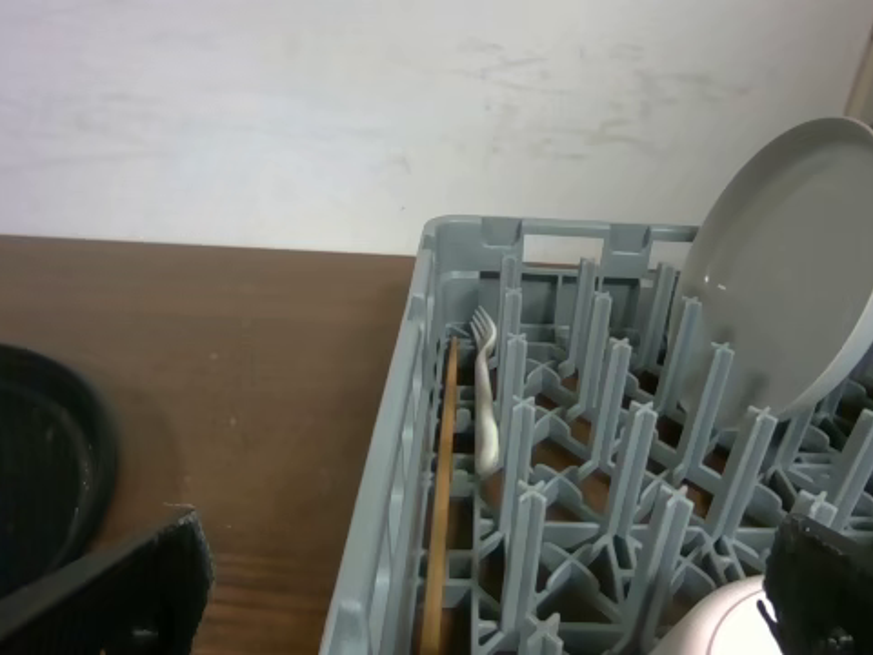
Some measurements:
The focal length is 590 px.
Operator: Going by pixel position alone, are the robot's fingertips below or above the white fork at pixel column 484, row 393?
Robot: below
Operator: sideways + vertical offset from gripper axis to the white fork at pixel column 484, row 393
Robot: 0.4 cm to the left, then 12.1 cm down
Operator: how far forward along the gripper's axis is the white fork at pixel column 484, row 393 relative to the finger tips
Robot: 24.7 cm
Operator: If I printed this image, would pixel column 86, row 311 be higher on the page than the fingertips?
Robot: yes
